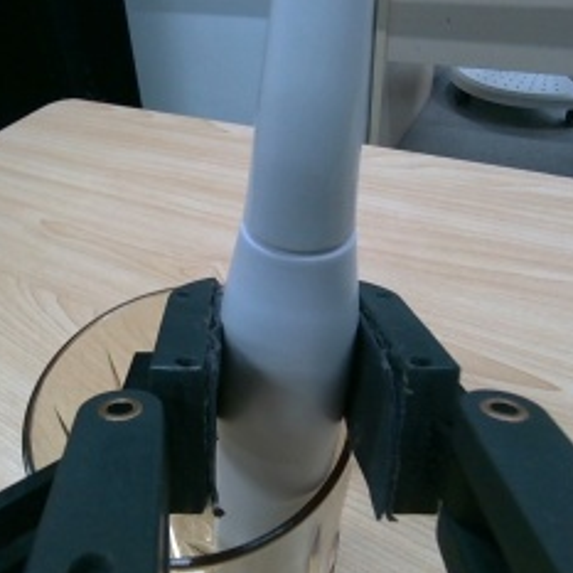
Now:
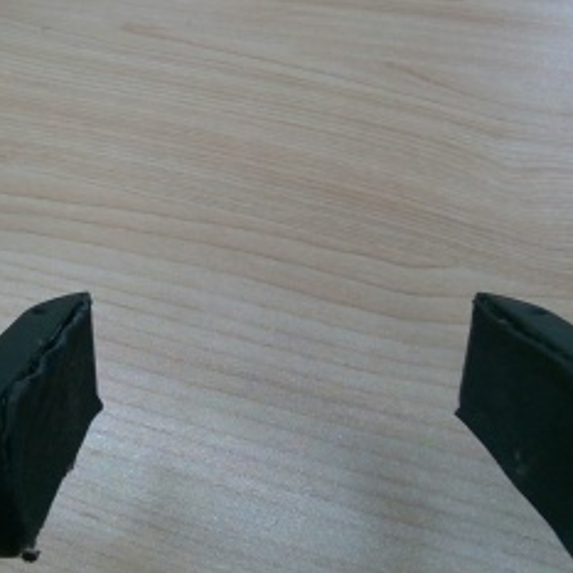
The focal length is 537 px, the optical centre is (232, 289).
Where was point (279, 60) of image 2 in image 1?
out of view
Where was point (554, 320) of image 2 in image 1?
on the gripper
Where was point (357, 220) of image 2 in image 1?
out of view
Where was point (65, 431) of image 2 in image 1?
on the gripper
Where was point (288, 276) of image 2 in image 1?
out of view
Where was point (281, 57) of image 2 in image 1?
out of view
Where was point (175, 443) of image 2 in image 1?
out of view
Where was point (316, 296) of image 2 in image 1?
out of view
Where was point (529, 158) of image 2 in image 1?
out of view
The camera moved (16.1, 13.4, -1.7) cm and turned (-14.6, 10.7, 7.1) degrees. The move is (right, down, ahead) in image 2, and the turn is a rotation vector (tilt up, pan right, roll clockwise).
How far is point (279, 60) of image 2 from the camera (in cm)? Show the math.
Match in image 1: out of view, so can't triangulate
Depth by eye ≈ 22.0 cm
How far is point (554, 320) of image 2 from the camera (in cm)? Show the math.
Match in image 1: it moves with the camera, so can't triangulate
Depth by eye ≈ 8.3 cm
